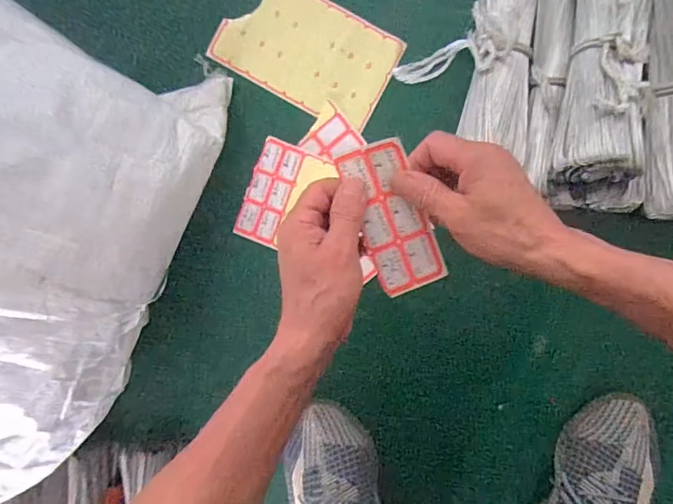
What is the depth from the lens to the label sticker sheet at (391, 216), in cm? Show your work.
Opposite edges: (365, 147), (417, 289)
True size across the view ≈ 11.6 cm
Size in the image = √((417 − 365)² + (289 − 147)²) = 151 px
Focal length ≈ 460 px
Depth = focal length × true size ÷ size in the image = 460 × 11.6 ÷ 151 = 35.3 cm
